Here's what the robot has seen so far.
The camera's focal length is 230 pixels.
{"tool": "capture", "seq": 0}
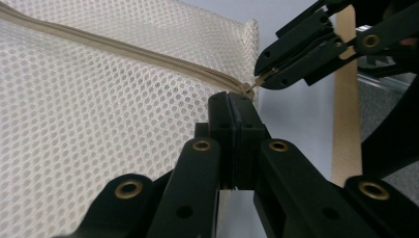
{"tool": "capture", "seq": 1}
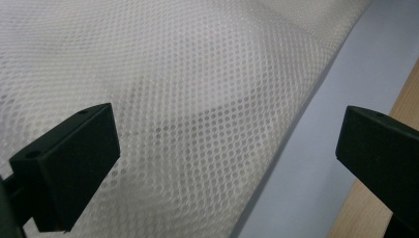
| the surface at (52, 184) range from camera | 0.06 m. |
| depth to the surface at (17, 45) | 0.15 m. |
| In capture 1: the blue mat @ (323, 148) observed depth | 0.15 m. |
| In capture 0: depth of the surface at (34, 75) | 0.12 m. |
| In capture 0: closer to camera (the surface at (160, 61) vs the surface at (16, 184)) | The surface at (16, 184). |
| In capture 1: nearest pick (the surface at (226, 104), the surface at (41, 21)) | The surface at (226, 104). |
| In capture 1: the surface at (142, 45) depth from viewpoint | 0.16 m. |
